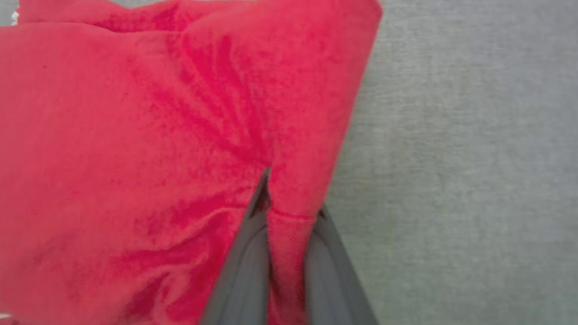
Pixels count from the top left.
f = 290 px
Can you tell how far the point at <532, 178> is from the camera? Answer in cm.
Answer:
13.3
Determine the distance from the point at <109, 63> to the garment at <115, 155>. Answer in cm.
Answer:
4.7
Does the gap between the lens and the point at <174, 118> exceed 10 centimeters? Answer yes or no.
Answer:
Yes.
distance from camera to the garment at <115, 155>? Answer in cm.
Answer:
13.1
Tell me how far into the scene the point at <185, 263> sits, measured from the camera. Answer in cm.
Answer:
12.8
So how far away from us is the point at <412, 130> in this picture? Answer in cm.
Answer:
13.8
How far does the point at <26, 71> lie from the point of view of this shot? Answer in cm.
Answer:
14.4
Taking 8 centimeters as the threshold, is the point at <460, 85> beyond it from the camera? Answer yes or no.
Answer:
Yes.
